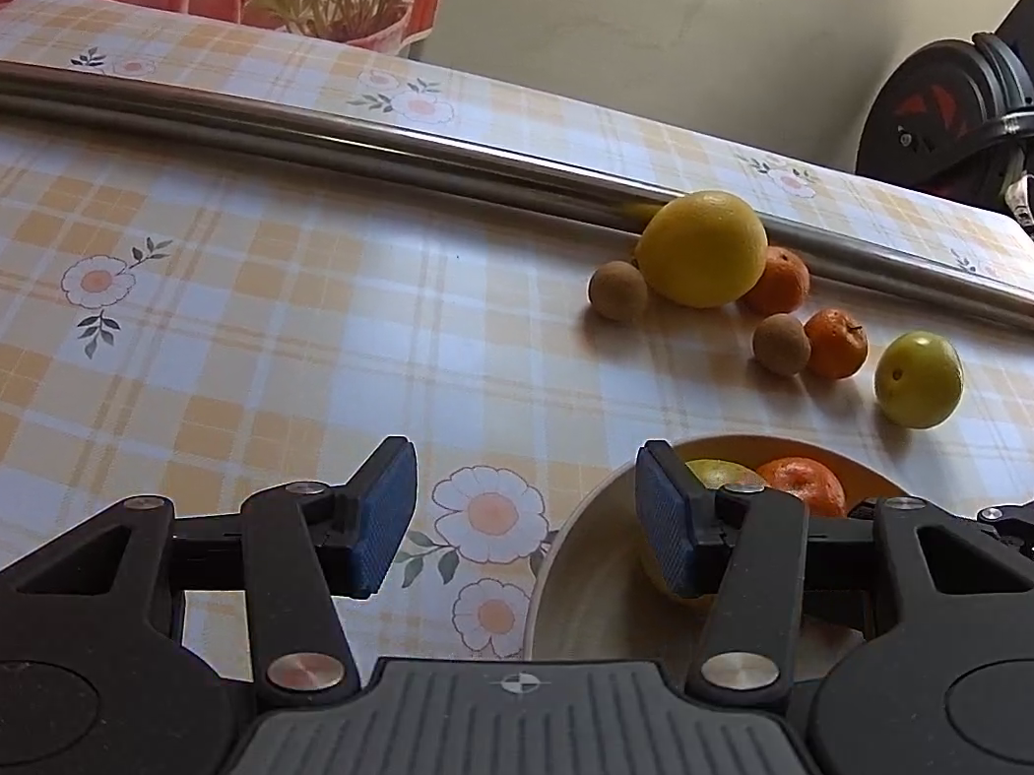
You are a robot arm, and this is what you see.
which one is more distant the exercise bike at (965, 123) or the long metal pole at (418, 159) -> The exercise bike
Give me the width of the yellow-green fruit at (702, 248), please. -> About 6.2cm
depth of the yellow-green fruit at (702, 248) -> About 33.1cm
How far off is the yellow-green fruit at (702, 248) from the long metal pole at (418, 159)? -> About 14.2cm
